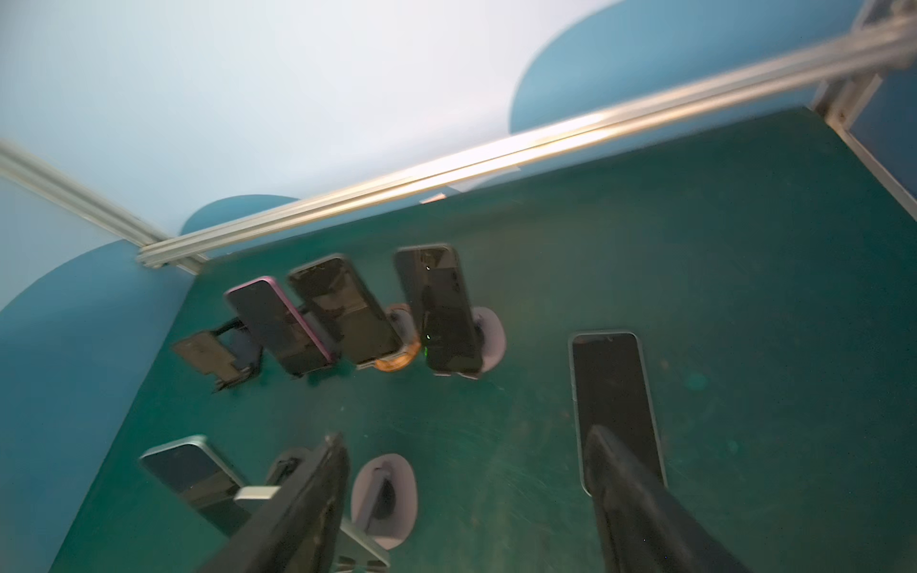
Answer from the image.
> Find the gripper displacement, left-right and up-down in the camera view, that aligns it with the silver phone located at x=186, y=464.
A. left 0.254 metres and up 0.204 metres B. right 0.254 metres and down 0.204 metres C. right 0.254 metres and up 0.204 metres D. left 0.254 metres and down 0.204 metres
D
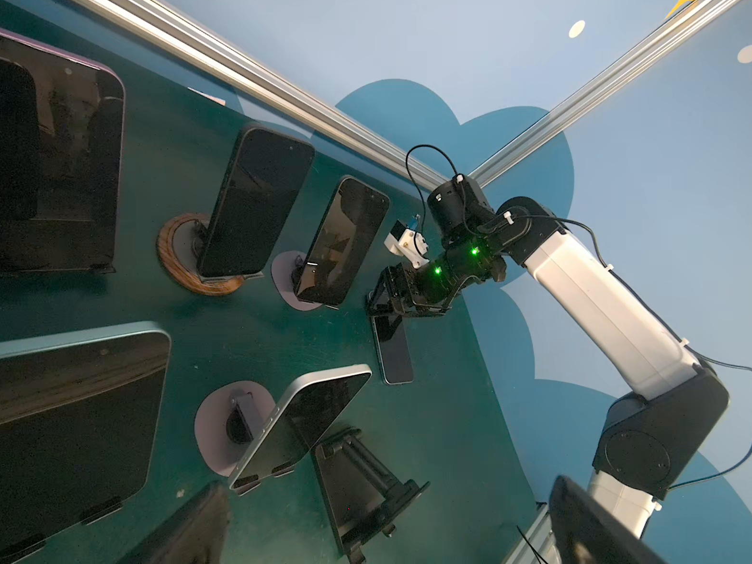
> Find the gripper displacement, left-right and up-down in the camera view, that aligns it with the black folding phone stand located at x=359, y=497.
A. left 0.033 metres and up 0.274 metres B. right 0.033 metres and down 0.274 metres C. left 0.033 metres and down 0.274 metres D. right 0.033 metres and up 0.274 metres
C
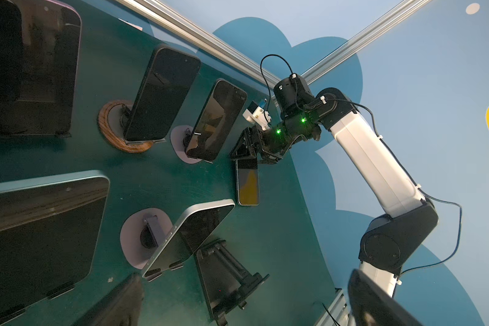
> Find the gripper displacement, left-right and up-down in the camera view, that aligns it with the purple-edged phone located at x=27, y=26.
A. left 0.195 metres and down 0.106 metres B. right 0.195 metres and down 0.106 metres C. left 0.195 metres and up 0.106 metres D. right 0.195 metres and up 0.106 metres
C
